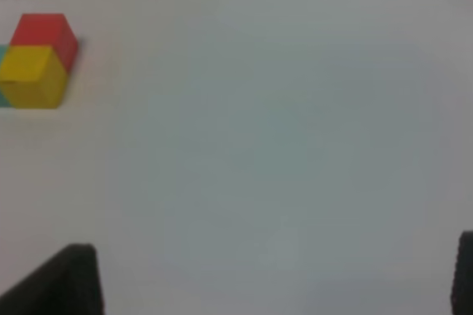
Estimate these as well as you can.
How far forward of the tool tip is the cubes at pixel (x=35, y=69), along the tool axis, in centimetres? Round it. Leave out the unit.
Answer: 32
what sideways move puts the gripper in line with the cubes at pixel (x=35, y=69), in centimetres? Round it. Leave out the unit. Use signs: + is right.
Answer: -18
